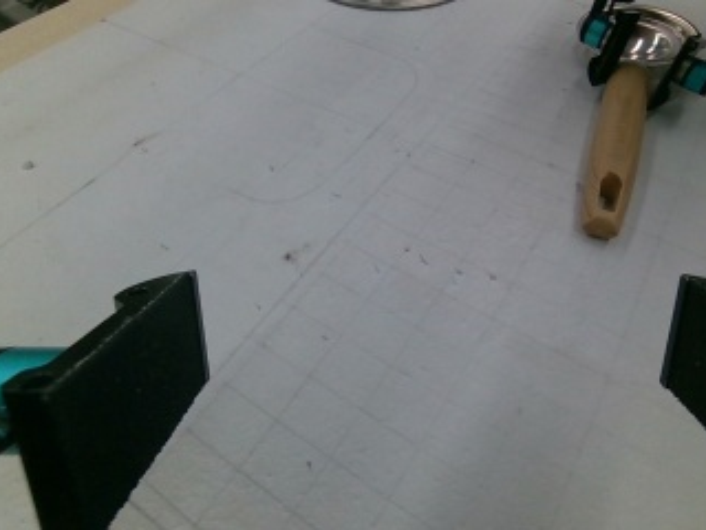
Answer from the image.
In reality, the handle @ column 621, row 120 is 2.3 cm wide.
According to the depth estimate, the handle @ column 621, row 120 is 24.3 cm from the camera.
